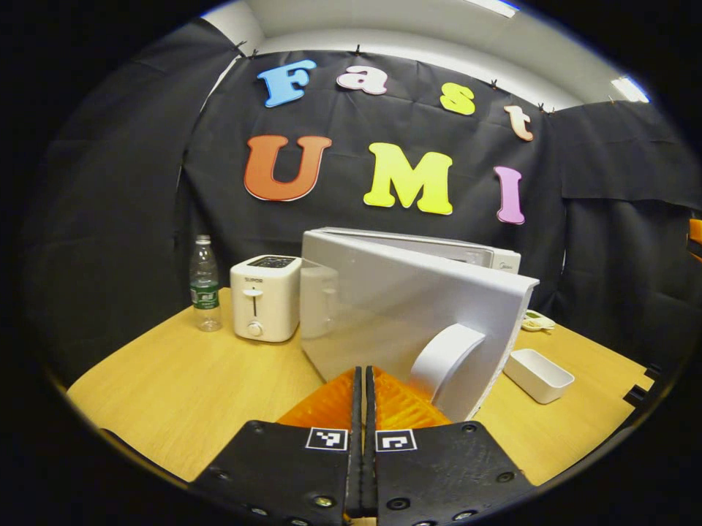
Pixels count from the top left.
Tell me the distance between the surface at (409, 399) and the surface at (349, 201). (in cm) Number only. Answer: 75.5
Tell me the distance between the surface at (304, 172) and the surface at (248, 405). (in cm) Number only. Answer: 76.8
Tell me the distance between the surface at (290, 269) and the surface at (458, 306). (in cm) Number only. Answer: 37.3
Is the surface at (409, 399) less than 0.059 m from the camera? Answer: No.
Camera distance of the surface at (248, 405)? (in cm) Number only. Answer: 23.2
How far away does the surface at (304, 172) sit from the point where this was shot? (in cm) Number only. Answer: 75.0
